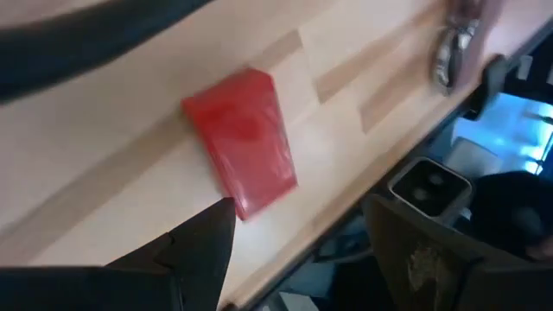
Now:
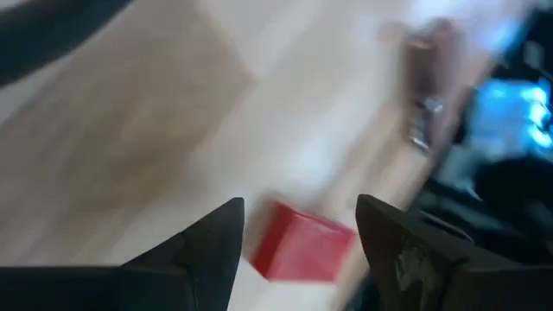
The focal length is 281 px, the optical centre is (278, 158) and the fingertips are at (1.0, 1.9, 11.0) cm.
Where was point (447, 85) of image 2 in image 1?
[488, 9]
